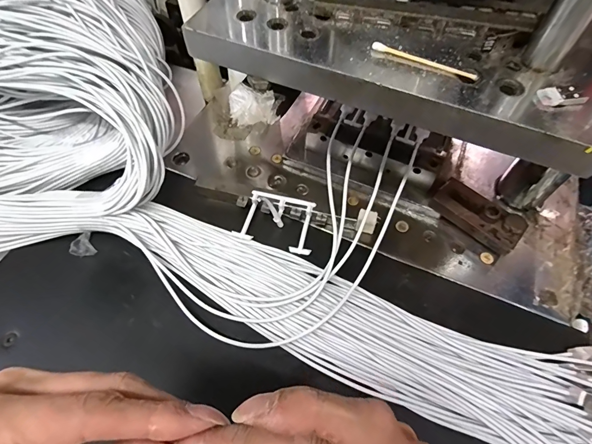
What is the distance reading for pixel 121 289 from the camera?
353mm

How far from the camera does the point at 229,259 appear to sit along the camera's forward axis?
0.35 m

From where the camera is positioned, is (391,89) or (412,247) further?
(412,247)

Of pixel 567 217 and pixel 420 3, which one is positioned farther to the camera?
pixel 567 217

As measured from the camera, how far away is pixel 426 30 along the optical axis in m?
0.25

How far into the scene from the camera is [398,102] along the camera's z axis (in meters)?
0.23

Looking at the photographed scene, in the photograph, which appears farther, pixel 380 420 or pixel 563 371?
pixel 563 371

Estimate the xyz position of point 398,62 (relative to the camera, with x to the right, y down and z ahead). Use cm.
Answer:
(6.7, -10.4, 23.5)

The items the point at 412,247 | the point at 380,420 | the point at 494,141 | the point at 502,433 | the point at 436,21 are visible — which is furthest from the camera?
the point at 412,247

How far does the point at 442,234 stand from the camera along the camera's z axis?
38.4 cm

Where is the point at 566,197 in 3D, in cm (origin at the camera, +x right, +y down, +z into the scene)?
(30.7, -2.8, 40.9)

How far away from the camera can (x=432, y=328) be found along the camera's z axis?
32.2 centimetres

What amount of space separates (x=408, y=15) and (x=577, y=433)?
0.33 meters

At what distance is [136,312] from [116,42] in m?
0.27

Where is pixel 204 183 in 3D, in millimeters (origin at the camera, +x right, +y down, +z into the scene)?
(-100, -42, 395)

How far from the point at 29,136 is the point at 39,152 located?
0.156ft

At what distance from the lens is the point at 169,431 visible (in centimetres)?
14.9

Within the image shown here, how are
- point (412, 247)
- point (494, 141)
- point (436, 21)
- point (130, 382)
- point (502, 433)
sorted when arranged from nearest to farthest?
point (130, 382) → point (494, 141) → point (436, 21) → point (502, 433) → point (412, 247)

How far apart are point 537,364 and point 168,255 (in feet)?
1.13

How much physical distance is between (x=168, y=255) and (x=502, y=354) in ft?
1.04

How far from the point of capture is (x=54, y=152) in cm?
39.9

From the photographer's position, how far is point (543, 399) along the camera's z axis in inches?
11.05

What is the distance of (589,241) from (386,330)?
0.25 metres
